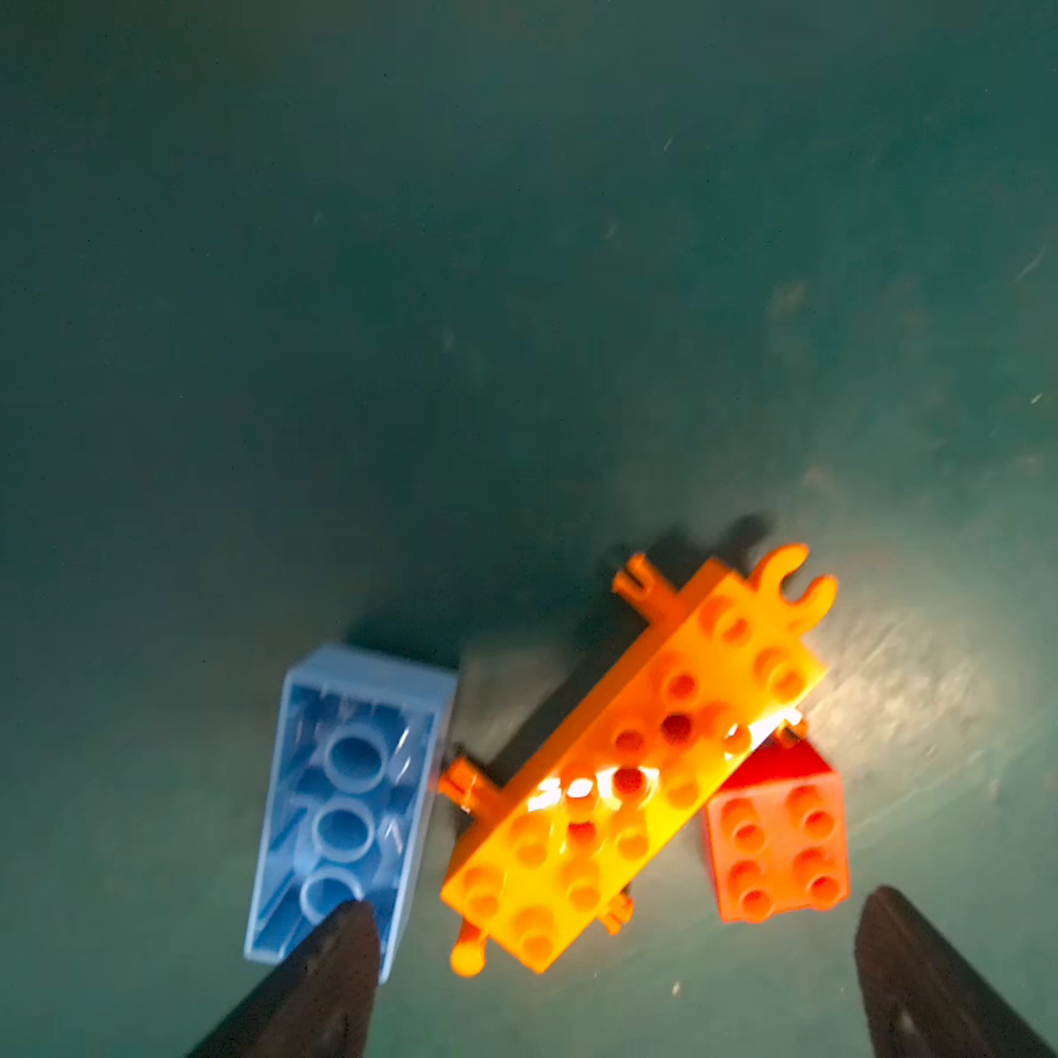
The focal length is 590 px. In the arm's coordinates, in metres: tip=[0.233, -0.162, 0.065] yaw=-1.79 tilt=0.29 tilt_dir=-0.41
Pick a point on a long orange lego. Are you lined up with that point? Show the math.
Long orange lego: at (637, 761)
Going straight down, the gripper lands at: (590, 791)
Error right in the image: about 0.011 m
Error up in the image: about 0.007 m
Image right, in the arm's axes = (cos(yaw), sin(yaw)) = (cos(-1.79), sin(-1.79)) = (-0.217, -0.976)
Image up, in the arm's axes = (-sin(yaw), cos(yaw)) = (0.976, -0.217)
Move = error right * image right + error up * image up = 0.011 * (-0.217, -0.976) + 0.007 * (0.976, -0.217) = (0.004, -0.012) m
Target = tip + move = (0.233, -0.162) + (0.004, -0.012) = (0.237, -0.174) m
Distance to move = sqrt(0.004^2 + (-0.012)^2) = 0.013 m
Lined up (within 0.02 m)? 0.013 < 0.02, so yes
